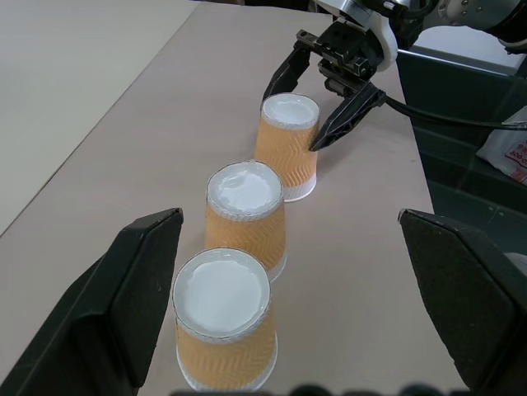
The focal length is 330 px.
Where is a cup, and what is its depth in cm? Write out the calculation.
Position in the image: (227, 346)
Edge pixels: (176, 324), (272, 316)
Span in pixels = √((272 - 176)² + (324 - 316)²) = 96 px
True span ≈ 5.3 cm
Depth = focal length × true span / span in pixels = 330 × 5.3 / 96 = 18.2 cm
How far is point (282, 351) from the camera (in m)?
0.232
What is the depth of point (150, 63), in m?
0.509
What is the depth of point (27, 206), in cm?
31.0
